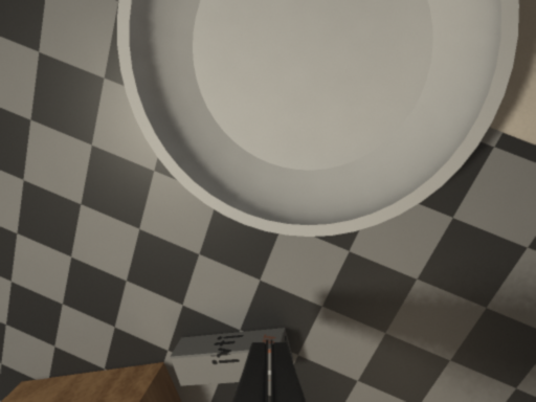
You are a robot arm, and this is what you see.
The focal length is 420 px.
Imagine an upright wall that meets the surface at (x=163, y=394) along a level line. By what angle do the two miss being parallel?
0°

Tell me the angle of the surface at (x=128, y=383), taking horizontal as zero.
90°

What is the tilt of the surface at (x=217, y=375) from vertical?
90°

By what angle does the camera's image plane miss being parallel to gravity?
67°

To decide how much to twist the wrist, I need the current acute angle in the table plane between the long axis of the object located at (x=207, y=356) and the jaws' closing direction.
14°

